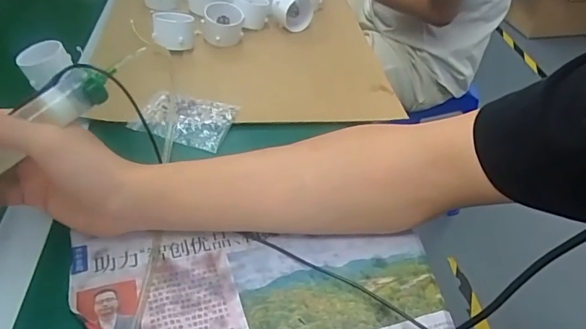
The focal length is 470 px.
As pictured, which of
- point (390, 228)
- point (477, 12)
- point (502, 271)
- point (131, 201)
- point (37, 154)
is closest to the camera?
point (37, 154)

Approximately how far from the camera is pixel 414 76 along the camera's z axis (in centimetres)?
101.0

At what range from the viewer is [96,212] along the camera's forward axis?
33.8cm

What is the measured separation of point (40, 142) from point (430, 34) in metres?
0.85

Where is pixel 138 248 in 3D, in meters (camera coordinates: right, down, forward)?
(-0.121, 0.065, 0.365)

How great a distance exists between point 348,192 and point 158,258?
0.16m

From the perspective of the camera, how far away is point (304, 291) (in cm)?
34.8

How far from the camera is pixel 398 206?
375 millimetres

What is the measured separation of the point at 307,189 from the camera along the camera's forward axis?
1.194ft

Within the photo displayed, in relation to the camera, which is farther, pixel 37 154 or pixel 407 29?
pixel 407 29

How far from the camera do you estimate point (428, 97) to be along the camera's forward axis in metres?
1.05

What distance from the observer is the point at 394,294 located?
0.35 meters

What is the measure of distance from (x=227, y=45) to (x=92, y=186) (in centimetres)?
34.0

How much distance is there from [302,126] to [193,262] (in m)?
0.20

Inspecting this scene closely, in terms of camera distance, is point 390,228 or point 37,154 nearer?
point 37,154

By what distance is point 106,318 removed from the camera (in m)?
0.32

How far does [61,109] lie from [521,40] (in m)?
2.25

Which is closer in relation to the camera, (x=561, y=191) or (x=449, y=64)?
(x=561, y=191)

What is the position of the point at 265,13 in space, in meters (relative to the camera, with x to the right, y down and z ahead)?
(-0.038, -0.211, 0.648)

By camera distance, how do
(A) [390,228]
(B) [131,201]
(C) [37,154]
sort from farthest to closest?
(A) [390,228]
(B) [131,201]
(C) [37,154]

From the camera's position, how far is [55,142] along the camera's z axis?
307 millimetres

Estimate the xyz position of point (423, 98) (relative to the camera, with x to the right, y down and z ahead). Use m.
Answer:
(0.294, -0.148, 1.044)
